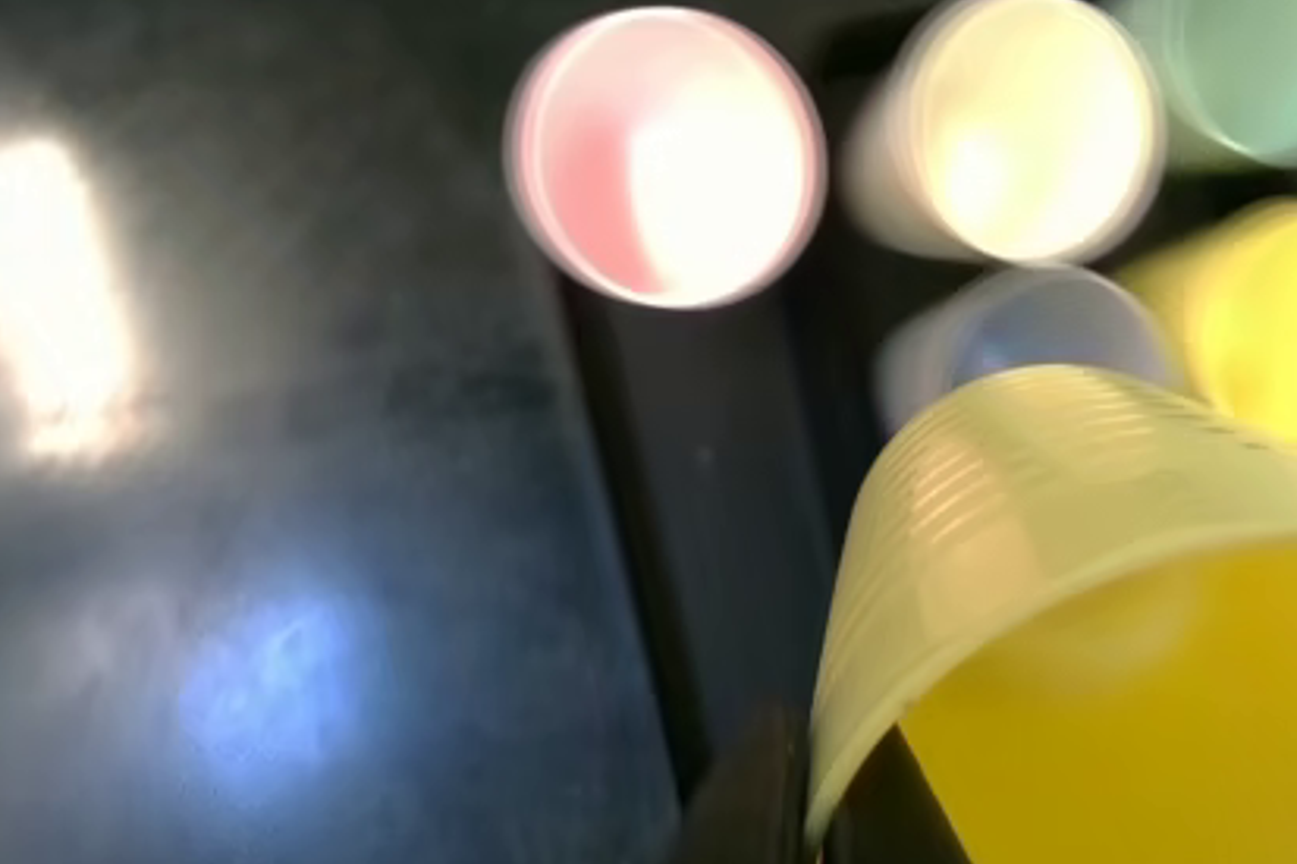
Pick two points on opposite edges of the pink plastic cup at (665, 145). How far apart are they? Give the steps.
True span: about 7.3 cm
Opposite edges: (665, 7), (665, 306)
Apparent span = 306 - 7 = 299 px
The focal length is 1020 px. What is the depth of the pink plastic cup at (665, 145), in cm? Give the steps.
Depth = focal length * true span / apparent span = 1020 * 7.3 / 299 = 24.9 cm
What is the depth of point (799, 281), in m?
0.353
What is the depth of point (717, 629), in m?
0.356
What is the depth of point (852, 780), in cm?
8.1
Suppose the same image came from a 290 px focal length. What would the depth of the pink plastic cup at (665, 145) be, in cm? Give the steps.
Depth = focal length * true span / apparent span = 290 * 7.3 / 299 = 7.1 cm
